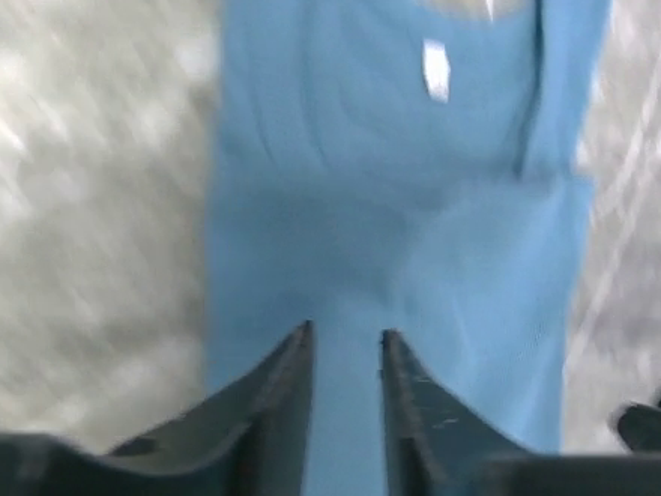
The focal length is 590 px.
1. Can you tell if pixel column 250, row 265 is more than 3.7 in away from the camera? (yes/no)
Yes
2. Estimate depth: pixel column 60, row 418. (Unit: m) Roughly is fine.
0.21 m
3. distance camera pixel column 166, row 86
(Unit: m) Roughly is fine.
0.21 m
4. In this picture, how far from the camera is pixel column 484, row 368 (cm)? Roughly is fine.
29 cm
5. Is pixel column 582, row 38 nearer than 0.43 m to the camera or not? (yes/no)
Yes
